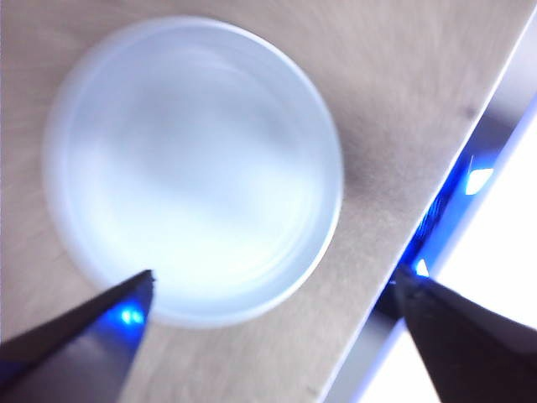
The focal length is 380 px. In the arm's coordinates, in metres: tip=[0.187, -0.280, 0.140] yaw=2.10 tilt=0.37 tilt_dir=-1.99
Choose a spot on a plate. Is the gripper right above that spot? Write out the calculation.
Plate: pixel (194, 168)
Where the gripper would land: (316, 231)
Gap right in the image ≈ -0.088 m
Gap up in the image ≈ 0.043 m
Image right, in the arm's axes = (cos(yaw), sin(yaw)) = (cos(2.10), sin(2.10)) = (-0.505, 0.863)
Image up, in the arm's axes = (-sin(yaw), cos(yaw)) = (-0.863, -0.505)
Move = gap right × image right + gap up × image up = -0.088 × (-0.505, 0.863) + 0.043 × (-0.863, -0.505) = (0.007, -0.098) m
New position = tip + move = (0.187, -0.280) + (0.007, -0.098) = (0.194, -0.378) m
Length of the move = √(0.007² + (-0.098)²) = 0.098 m
Lined up (within 0.02 m)? 0.098 ≥ 0.02, so no
